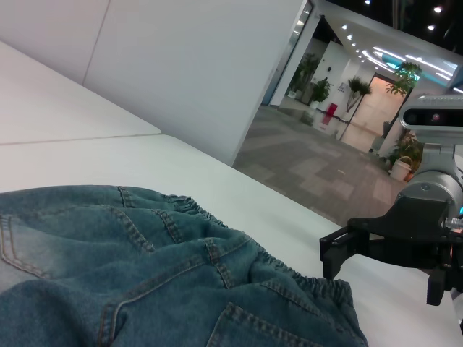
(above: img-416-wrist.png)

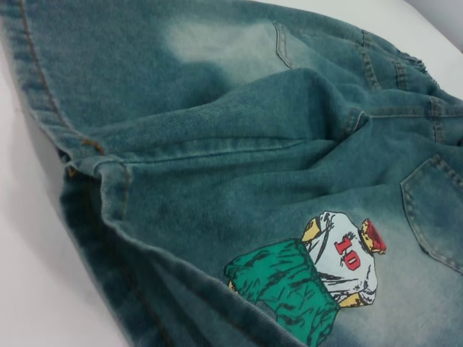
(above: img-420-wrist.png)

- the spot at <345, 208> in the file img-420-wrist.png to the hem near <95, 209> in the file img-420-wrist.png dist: 0.16 m
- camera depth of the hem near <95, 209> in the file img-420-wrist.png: 0.21 m
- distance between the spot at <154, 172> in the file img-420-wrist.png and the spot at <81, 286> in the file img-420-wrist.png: 0.07 m
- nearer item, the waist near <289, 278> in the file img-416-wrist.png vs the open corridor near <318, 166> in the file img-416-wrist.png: The waist
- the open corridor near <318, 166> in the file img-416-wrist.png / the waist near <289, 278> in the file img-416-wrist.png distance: 3.67 m
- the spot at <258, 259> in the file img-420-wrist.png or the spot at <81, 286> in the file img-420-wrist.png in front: The spot at <81, 286> in the file img-420-wrist.png
